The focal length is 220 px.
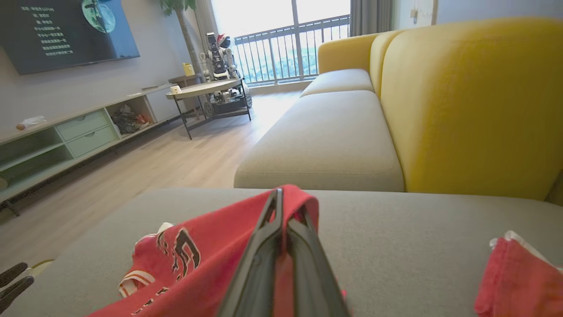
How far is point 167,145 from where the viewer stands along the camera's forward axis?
2.081m

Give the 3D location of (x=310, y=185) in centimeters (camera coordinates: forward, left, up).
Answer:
(67.1, -9.0, -8.8)

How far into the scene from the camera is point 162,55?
2.610 metres

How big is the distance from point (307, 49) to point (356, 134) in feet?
8.758

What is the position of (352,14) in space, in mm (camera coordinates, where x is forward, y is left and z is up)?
(2591, -856, 1712)

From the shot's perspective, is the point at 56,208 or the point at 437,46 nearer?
the point at 437,46

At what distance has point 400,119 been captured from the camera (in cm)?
67.8

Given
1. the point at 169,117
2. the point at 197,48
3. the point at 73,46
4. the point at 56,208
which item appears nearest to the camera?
the point at 56,208

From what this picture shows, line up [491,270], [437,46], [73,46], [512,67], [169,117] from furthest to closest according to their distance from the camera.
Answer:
[169,117]
[73,46]
[437,46]
[512,67]
[491,270]

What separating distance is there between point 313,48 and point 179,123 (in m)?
2.059

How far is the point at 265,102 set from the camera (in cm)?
283.3

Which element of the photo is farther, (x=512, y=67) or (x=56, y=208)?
(x=56, y=208)

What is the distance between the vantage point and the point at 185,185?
1349 mm

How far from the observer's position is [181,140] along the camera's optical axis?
2123 mm

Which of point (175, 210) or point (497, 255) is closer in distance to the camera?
point (497, 255)

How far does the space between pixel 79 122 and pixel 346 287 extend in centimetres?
228.3

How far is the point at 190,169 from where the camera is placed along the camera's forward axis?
5.042 feet

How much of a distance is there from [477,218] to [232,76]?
8.708 ft

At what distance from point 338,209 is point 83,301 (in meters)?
0.473

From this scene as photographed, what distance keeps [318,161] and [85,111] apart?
6.717ft

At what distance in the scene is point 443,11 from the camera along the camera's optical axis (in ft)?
3.570

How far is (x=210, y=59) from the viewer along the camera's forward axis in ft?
8.221

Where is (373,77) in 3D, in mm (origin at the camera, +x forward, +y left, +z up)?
(1567, -665, 572)
